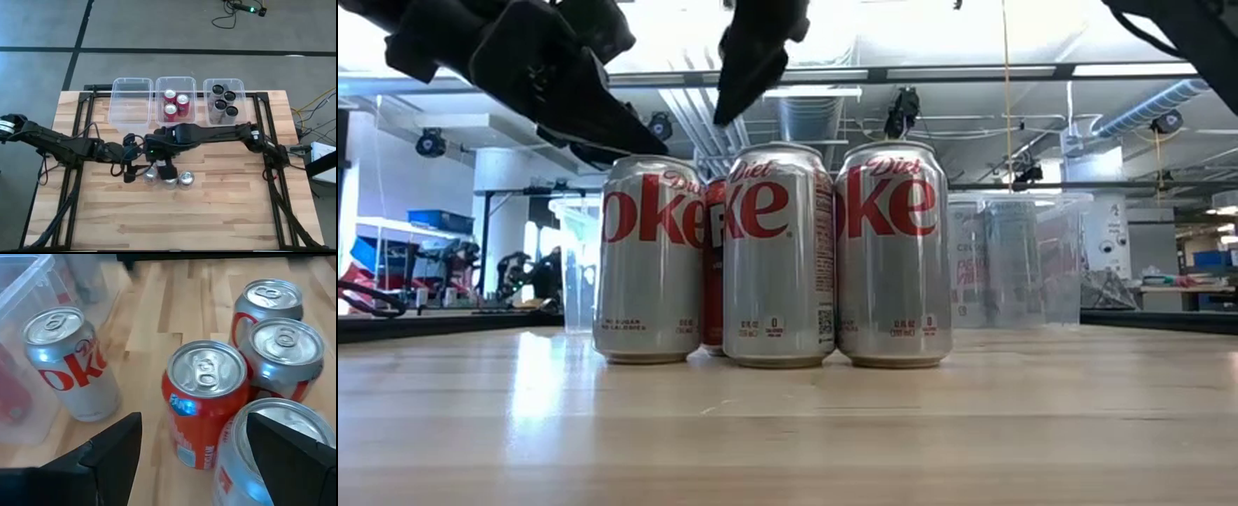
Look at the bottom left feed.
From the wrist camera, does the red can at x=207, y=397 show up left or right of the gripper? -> Going by the photo, right.
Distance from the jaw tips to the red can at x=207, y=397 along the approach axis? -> It's 0.036 m.
